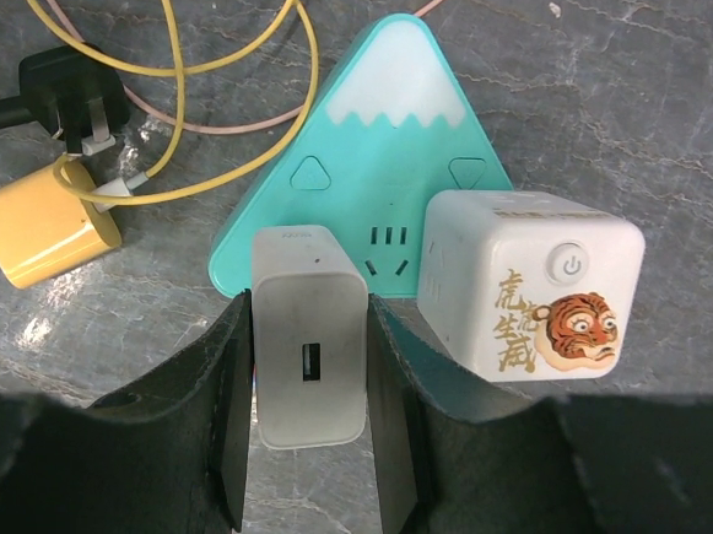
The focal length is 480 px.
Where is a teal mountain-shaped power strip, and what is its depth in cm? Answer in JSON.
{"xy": [388, 106], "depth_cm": 18.8}
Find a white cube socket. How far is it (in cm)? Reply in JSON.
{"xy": [529, 278], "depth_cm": 14.9}
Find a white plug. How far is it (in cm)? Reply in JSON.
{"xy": [309, 368], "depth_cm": 13.3}
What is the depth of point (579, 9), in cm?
24.0
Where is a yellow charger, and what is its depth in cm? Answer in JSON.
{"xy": [44, 233], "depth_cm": 19.4}
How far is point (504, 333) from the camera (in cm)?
15.4
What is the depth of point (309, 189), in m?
0.19
